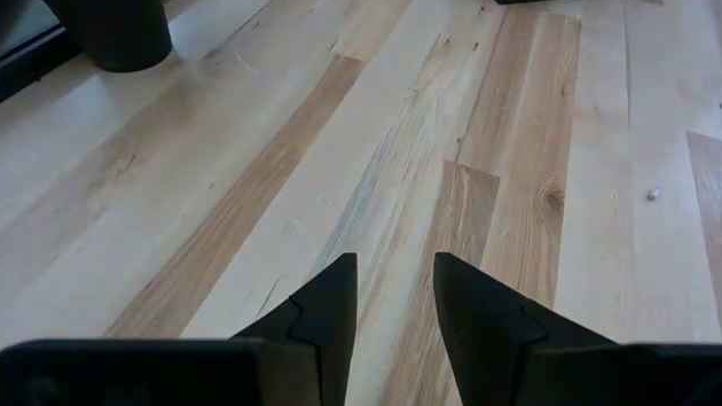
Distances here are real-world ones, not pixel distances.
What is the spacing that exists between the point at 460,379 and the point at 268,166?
0.198 meters

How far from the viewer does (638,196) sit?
0.254 metres

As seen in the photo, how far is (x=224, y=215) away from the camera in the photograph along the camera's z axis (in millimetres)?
228

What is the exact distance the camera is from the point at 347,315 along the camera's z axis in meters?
0.083

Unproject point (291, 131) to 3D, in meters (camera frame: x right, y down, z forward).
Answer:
(-0.051, -0.052, 0.273)

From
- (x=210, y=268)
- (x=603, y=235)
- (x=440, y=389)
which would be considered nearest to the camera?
(x=440, y=389)

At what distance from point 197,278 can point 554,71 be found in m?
0.339

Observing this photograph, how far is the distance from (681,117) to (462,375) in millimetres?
350

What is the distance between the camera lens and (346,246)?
22.0cm

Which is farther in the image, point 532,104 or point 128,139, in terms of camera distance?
point 532,104

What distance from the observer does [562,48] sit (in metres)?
0.359

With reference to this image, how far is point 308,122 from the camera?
28.0cm

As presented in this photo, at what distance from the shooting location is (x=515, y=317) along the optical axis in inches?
2.61

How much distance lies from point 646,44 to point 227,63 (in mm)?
412

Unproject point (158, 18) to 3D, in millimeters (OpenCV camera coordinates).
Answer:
(-161, -147, 296)

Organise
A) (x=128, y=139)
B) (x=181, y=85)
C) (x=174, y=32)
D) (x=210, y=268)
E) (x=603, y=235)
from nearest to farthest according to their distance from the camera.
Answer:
(x=210, y=268) → (x=603, y=235) → (x=128, y=139) → (x=181, y=85) → (x=174, y=32)

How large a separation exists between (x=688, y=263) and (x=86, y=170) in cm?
38.7

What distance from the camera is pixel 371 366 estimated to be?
7.14 inches

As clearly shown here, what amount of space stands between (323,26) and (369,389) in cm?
31.9

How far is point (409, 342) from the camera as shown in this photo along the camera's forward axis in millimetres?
189

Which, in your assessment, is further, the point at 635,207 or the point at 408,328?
the point at 635,207

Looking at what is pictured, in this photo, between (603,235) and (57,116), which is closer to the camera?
(603,235)

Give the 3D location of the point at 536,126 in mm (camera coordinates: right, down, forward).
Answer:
(139, -60, 291)
